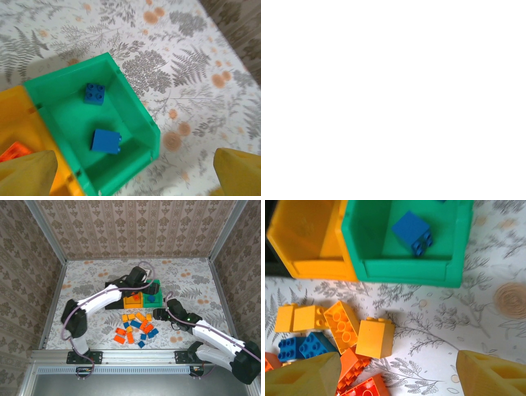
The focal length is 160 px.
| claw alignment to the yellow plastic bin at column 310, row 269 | left: 0.12 m / up: 0.01 m |
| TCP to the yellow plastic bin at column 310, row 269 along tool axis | 0.15 m |
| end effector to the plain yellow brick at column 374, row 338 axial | 0.07 m |
